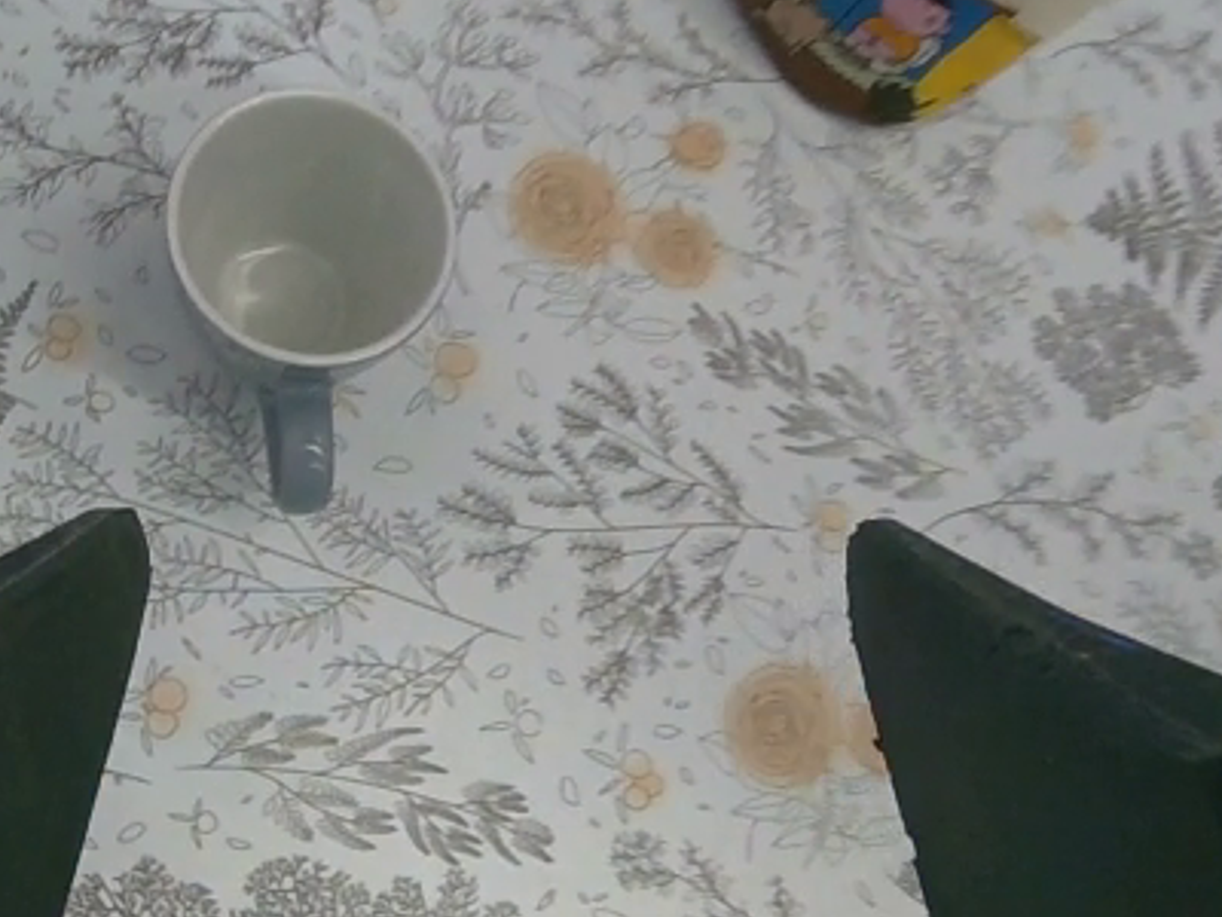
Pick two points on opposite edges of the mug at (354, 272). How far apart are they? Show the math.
Real span: about 6.4 cm
Edges: (208, 337), (454, 229)
Span in pixels = sqrt((454 - 208)^2 + (337 - 229)^2) = 269 px
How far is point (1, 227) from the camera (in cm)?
34.8
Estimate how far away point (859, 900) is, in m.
0.381
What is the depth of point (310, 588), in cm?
35.3
